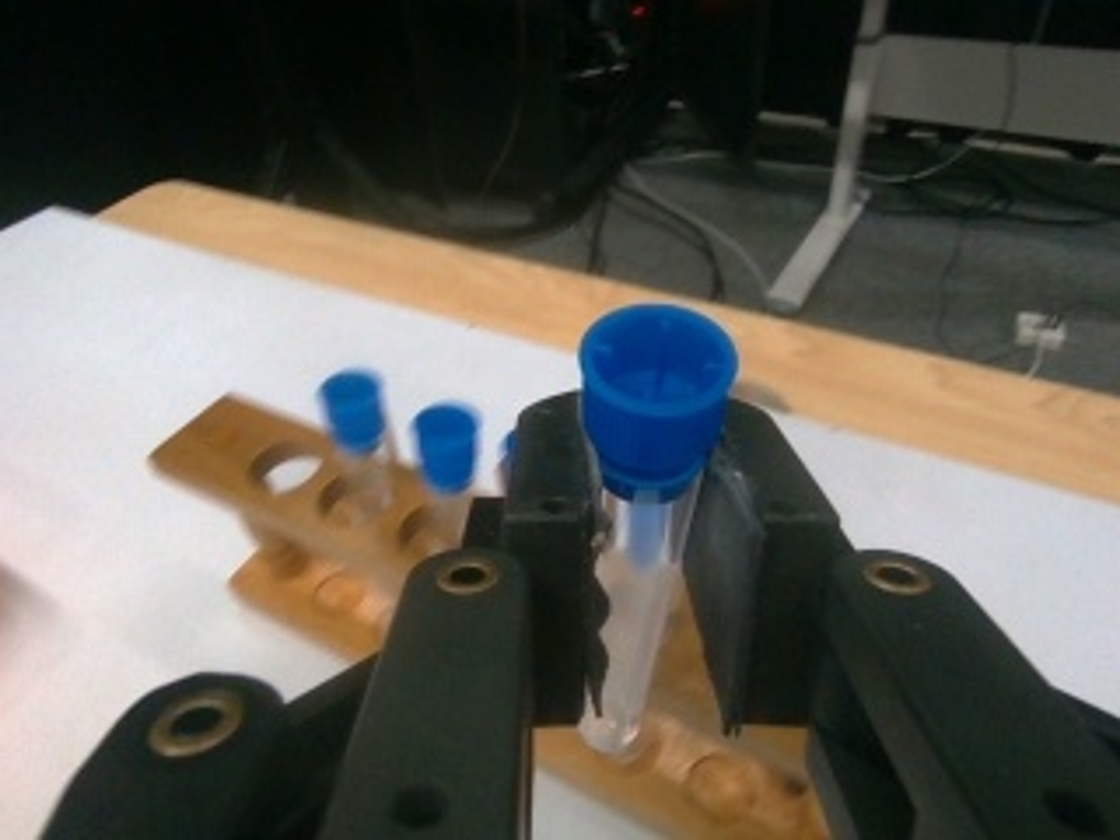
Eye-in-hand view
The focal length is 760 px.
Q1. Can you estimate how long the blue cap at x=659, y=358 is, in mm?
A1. About 20 millimetres.

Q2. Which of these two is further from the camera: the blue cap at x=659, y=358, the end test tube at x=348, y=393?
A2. The end test tube.

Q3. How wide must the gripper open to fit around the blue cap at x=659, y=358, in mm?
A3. About 14 millimetres.

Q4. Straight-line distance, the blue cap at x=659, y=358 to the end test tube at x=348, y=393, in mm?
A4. About 138 millimetres.

